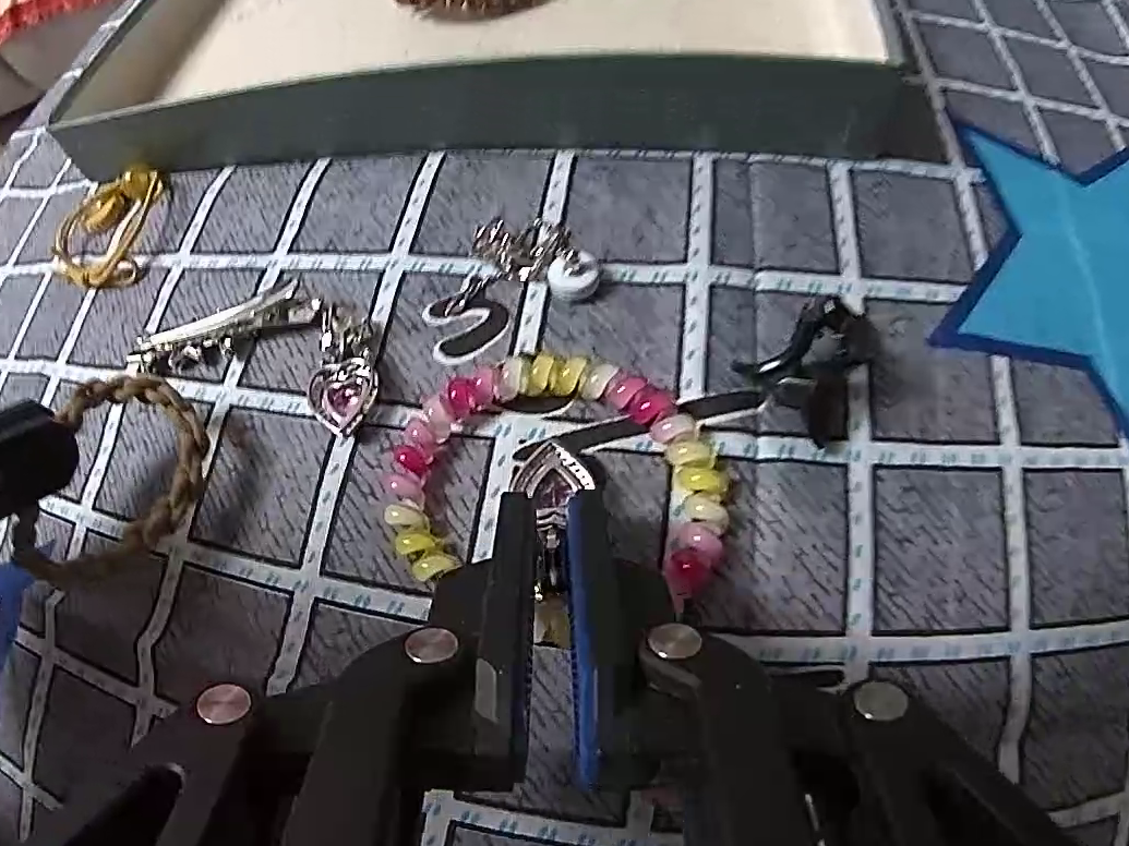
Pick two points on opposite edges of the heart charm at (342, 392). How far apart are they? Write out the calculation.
Physical size ~ 1.8 cm
Edges: (321, 421), (366, 361)
Size in pixels = sqrt((366 - 321)**2 + (421 - 361)**2) = 75 px
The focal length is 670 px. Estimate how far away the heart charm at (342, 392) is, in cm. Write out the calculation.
Distance from the camera = focal length * physical size / size in pixels = 670 * 1.8 / 75 = 16.1 cm
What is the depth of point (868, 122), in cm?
15.8
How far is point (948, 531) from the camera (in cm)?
12.1
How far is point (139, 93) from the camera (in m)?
0.24
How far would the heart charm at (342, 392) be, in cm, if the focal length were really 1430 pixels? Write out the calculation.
Distance from the camera = focal length * physical size / size in pixels = 1430 * 1.8 / 75 = 34.3 cm
